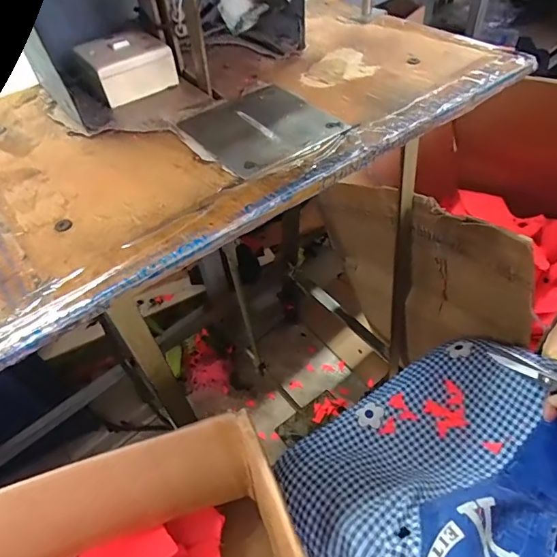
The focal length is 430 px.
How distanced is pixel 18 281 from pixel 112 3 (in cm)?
44.4

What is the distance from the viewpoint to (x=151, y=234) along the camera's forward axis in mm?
335

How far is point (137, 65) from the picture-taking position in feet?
1.565

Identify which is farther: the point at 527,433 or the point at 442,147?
the point at 442,147

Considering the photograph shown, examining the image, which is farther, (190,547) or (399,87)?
(190,547)

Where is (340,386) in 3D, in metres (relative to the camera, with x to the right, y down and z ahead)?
(0.156, 0.269, 1.070)

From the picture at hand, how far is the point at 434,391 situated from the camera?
59.1 cm

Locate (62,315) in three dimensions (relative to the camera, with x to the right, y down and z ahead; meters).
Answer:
(-0.146, 0.025, 0.290)

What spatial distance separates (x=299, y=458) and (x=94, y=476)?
0.239 meters

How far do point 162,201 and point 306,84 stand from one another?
0.241 meters

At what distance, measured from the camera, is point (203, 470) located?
0.457 metres

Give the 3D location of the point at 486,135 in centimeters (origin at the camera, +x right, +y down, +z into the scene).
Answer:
(39.2, -27.0, 80.7)

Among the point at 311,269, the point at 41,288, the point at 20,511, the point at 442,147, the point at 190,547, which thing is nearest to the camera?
the point at 41,288

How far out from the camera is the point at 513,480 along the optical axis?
483mm

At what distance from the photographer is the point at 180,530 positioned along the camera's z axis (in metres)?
0.553

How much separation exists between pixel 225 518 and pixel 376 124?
20.47 inches

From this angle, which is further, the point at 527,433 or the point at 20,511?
the point at 527,433

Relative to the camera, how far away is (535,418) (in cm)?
50.4

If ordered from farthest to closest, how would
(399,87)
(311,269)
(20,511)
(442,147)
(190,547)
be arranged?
(311,269)
(442,147)
(190,547)
(399,87)
(20,511)

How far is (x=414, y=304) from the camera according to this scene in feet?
2.531

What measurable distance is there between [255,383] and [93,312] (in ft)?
2.612

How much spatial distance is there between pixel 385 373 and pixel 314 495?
60.2 centimetres

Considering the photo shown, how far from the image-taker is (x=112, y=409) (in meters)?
1.044
